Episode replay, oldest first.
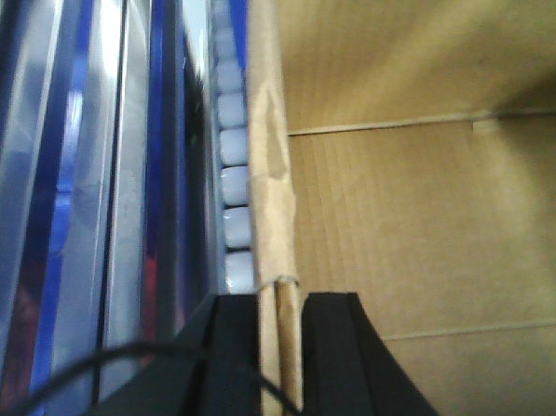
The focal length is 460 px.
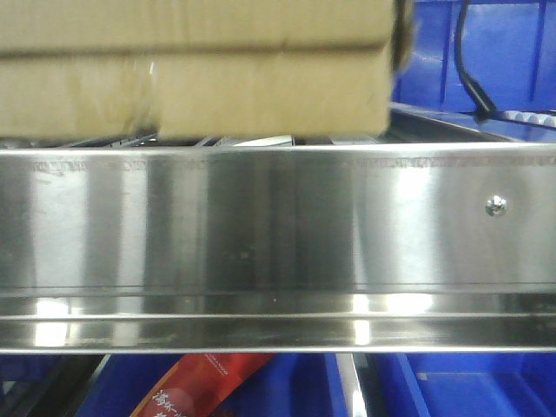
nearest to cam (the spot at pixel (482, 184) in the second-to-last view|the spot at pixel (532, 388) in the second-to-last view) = spot at pixel (532, 388) in the second-to-last view
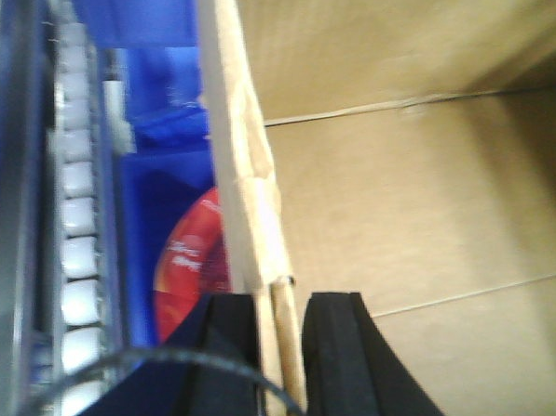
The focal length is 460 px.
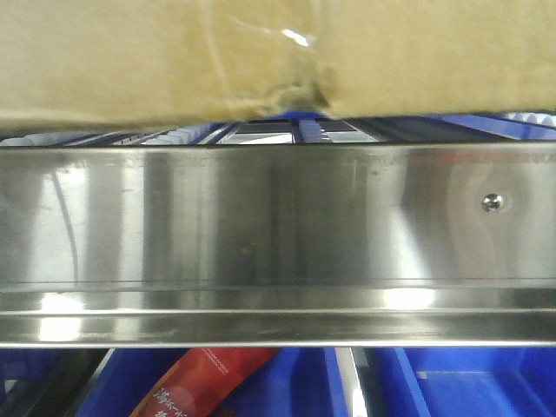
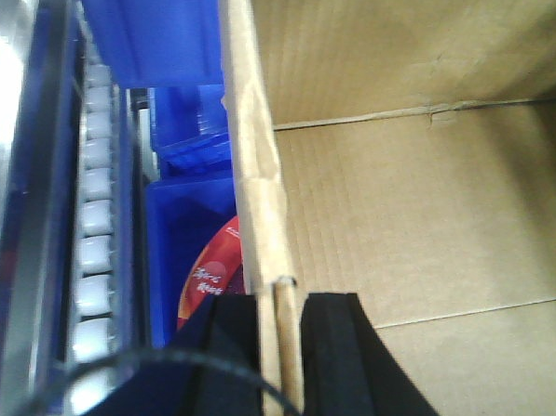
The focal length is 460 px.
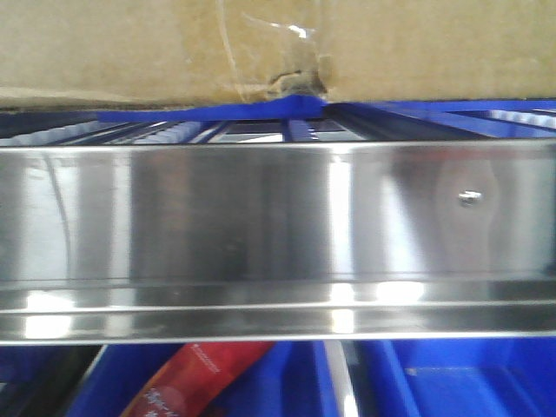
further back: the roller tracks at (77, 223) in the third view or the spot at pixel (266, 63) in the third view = roller tracks at (77, 223) in the third view
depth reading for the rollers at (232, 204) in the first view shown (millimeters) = 312
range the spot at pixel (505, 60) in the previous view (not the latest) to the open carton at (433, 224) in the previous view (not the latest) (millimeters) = 120
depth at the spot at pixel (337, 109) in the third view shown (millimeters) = 352
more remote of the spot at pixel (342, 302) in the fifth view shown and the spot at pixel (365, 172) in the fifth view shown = spot at pixel (365, 172) in the fifth view shown
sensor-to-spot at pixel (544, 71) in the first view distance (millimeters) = 309
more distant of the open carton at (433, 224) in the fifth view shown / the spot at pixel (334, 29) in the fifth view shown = open carton at (433, 224) in the fifth view shown
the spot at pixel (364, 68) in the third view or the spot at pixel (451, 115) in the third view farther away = spot at pixel (451, 115) in the third view
